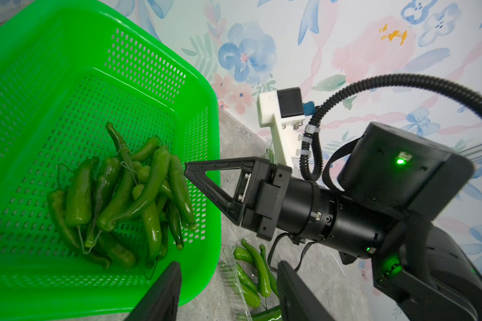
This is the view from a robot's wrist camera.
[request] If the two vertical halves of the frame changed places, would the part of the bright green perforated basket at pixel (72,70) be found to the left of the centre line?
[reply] No.
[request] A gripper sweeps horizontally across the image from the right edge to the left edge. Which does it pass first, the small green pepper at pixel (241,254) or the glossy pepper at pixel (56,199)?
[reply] The small green pepper.
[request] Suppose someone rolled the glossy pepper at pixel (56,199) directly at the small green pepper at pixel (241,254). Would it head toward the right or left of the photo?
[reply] Right.
